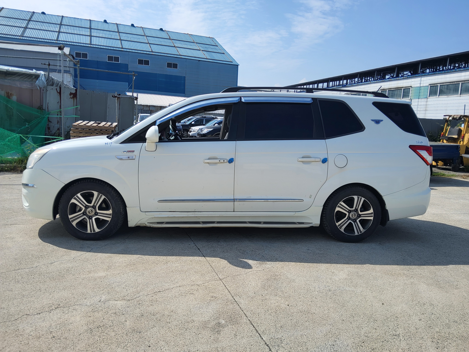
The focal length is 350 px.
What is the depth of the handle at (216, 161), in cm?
385.9
